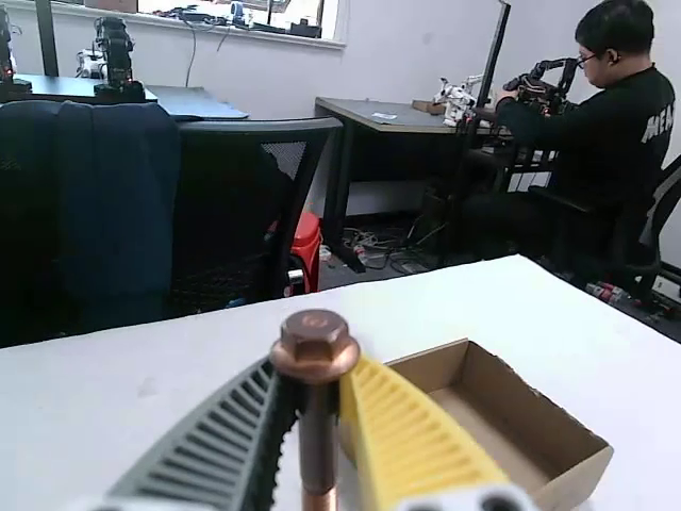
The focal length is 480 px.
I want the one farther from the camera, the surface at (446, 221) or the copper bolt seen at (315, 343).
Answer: surface at (446, 221)
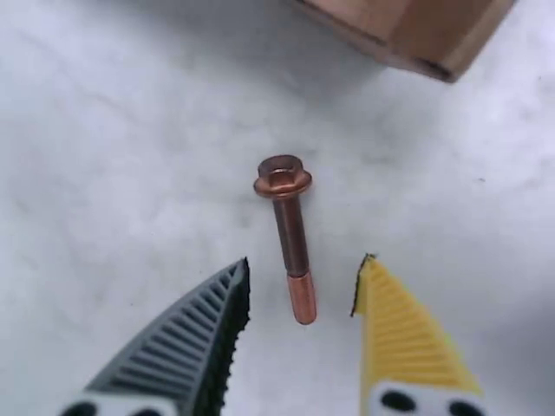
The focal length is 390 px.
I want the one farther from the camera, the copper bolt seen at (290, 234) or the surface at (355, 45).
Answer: copper bolt seen at (290, 234)
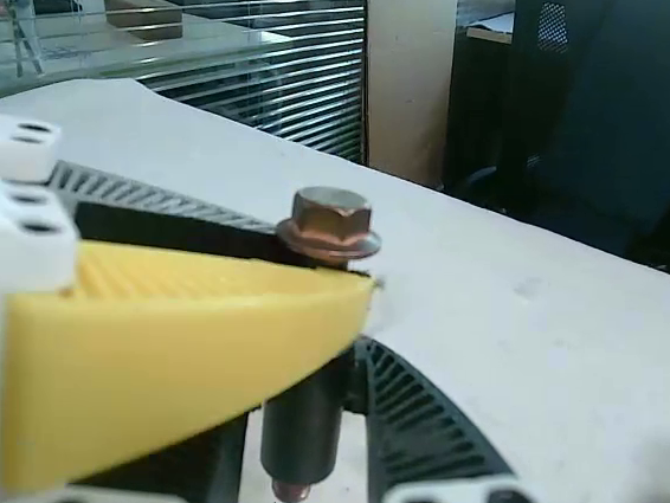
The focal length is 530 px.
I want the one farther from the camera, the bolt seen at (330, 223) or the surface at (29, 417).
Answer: bolt seen at (330, 223)
